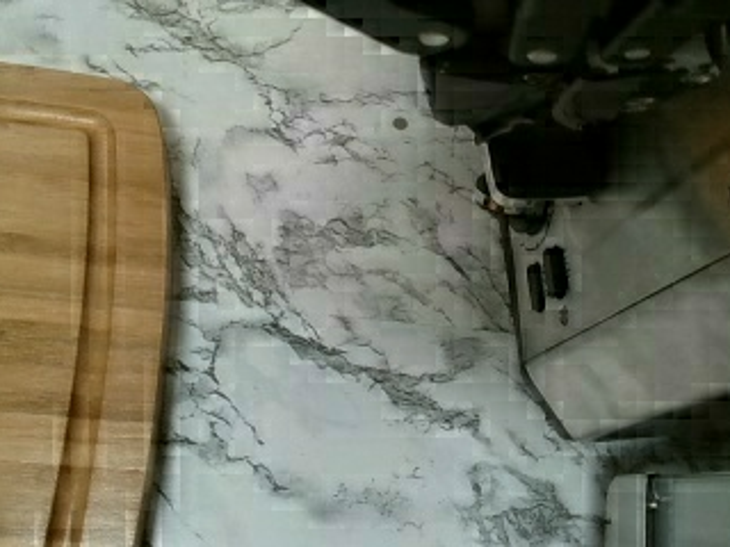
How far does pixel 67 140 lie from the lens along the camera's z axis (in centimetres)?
25.2

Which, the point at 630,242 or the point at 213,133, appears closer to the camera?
the point at 630,242

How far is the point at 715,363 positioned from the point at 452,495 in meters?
0.12

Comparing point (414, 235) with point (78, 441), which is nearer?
point (78, 441)

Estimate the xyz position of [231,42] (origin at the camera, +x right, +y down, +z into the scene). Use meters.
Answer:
(-0.056, -0.097, 0.296)

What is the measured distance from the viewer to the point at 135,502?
219 mm

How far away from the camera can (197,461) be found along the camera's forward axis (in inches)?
9.54

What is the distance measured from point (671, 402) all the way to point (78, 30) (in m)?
0.26

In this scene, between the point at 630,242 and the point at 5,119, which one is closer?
the point at 630,242

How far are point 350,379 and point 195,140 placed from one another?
113 mm

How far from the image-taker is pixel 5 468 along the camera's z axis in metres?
0.22

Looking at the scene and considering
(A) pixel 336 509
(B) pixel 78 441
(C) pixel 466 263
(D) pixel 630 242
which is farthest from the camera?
(C) pixel 466 263

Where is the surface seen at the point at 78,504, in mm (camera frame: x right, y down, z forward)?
(-87, 70, 217)

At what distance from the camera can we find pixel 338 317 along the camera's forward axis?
10.44 inches

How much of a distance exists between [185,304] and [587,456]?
159 mm

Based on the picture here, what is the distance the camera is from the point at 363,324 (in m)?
0.27

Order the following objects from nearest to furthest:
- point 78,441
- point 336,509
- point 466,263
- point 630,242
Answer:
point 630,242
point 78,441
point 336,509
point 466,263

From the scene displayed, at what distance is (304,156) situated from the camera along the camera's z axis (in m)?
0.28

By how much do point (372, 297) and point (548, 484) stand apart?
3.70 inches

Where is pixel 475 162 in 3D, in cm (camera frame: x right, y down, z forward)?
(4.7, -4.7, 29.4)

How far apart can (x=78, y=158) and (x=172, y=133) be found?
0.04 meters

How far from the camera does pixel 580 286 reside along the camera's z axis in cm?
20.1

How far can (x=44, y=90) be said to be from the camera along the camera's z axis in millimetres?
257
